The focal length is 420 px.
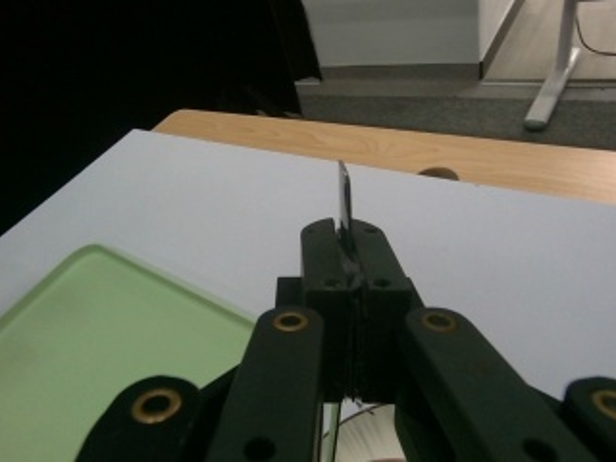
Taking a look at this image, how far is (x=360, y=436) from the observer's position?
260 millimetres

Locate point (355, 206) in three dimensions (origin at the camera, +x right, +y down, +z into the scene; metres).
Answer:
(0.050, -0.025, 0.442)

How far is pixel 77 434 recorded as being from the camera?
346mm

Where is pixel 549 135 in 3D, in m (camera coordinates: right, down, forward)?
(0.786, -0.310, 1.362)

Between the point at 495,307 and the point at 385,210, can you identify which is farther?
the point at 385,210

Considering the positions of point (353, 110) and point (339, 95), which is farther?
point (339, 95)

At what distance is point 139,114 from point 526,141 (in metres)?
1.242

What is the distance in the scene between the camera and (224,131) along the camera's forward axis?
684 mm

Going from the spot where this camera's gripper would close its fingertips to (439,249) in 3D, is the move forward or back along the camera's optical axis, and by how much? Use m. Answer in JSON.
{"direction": "forward", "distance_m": 0.260}

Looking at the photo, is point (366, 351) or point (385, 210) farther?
point (385, 210)

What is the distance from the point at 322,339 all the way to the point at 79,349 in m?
0.425

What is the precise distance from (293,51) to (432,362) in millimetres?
2179

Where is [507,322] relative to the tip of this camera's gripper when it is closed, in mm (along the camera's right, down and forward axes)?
(140, 61, 197)

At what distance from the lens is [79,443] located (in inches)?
13.38

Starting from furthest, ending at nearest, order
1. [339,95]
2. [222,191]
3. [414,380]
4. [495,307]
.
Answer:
1. [339,95]
2. [222,191]
3. [495,307]
4. [414,380]

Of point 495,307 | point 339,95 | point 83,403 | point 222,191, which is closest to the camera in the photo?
point 495,307

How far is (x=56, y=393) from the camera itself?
1.251 feet

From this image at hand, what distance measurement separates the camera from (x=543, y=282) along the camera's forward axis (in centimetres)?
32.3

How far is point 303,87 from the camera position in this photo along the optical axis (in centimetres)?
210.2

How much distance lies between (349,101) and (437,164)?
1.494m

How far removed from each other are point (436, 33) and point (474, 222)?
1.525 metres

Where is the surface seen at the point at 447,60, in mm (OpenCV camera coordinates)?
(568, -695, 1704)

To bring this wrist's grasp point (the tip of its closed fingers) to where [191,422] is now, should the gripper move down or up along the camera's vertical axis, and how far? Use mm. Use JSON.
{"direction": "down", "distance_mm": 18}

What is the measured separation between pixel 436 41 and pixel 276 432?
73.81 inches

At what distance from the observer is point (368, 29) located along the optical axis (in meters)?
1.781

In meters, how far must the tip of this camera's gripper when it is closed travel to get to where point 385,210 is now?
0.320

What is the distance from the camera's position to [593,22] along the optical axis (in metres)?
1.738
